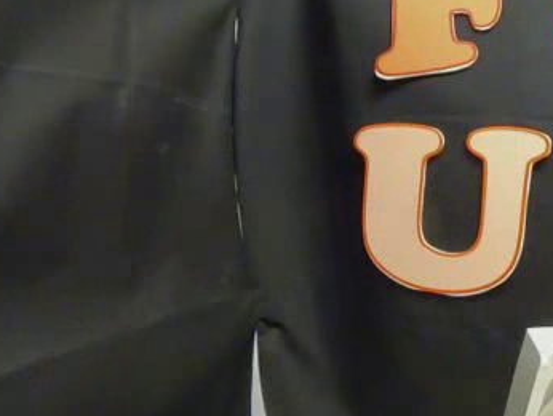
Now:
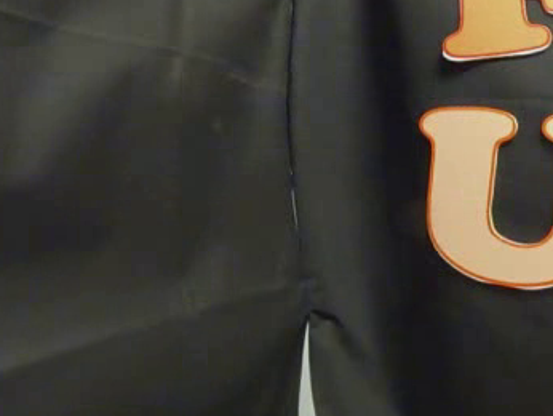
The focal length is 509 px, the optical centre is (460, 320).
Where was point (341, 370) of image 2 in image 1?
[289, 374]
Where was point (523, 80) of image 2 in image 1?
[450, 96]
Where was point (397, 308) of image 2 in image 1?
[339, 314]
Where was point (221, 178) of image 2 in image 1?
[169, 199]
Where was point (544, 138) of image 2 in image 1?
[469, 152]
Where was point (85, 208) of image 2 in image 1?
[45, 235]
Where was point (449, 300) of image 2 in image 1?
[388, 306]
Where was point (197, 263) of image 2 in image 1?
[148, 279]
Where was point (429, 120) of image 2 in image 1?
[362, 137]
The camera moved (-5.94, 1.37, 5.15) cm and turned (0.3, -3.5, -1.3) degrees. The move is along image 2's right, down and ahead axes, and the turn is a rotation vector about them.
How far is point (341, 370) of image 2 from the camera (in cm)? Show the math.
Match in image 1: (289, 374)
Lens distortion: too large to triangulate
Estimated depth ≈ 93.1 cm
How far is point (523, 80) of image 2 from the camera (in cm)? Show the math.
Match in image 1: (450, 96)
Lens distortion: too large to triangulate
Estimated depth ≈ 70.8 cm
